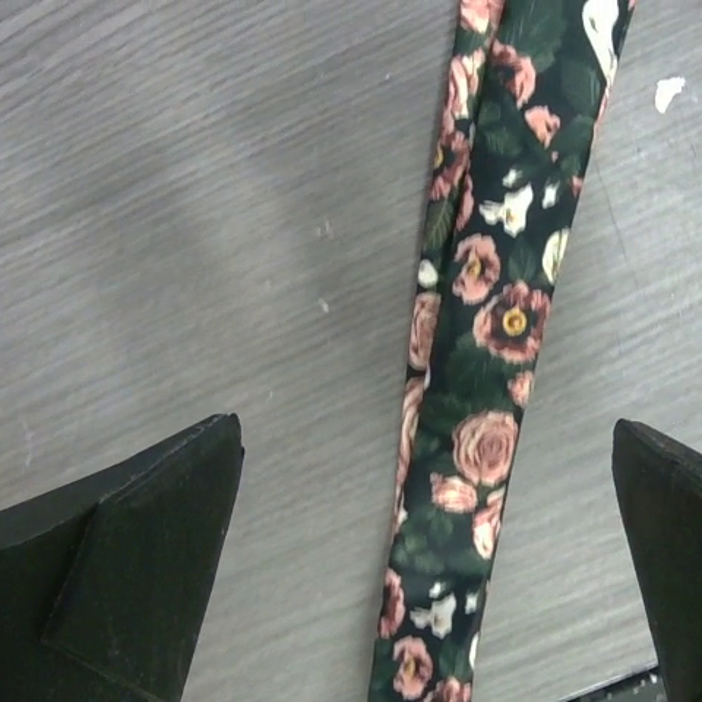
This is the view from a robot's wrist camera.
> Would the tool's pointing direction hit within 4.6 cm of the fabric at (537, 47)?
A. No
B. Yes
A. No
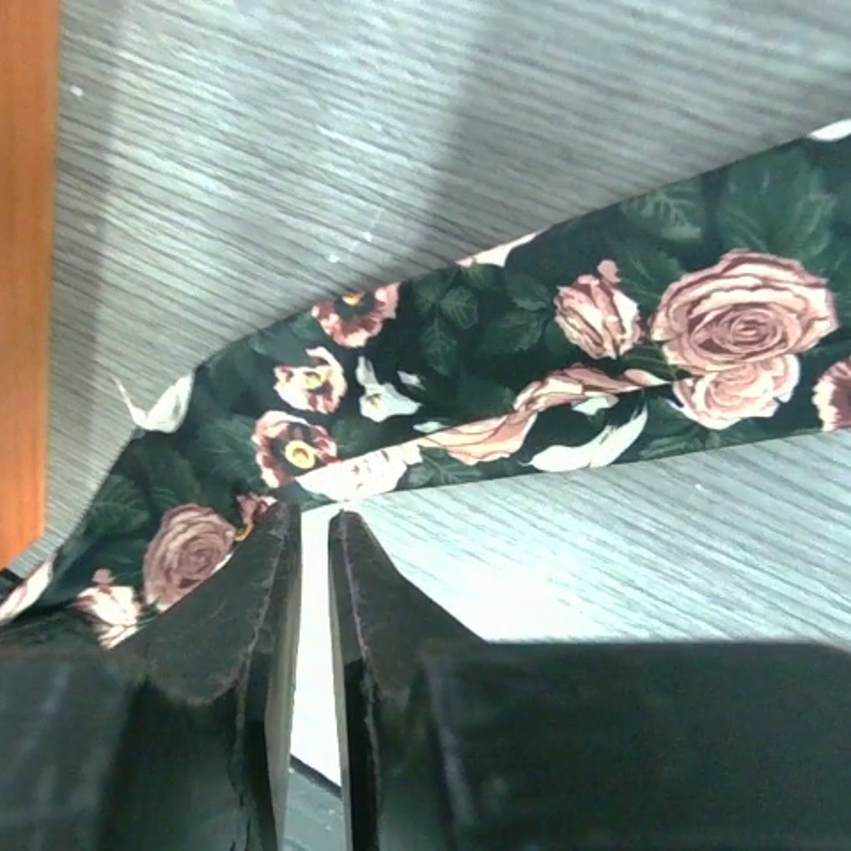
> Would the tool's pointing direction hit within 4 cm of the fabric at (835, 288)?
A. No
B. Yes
A. No
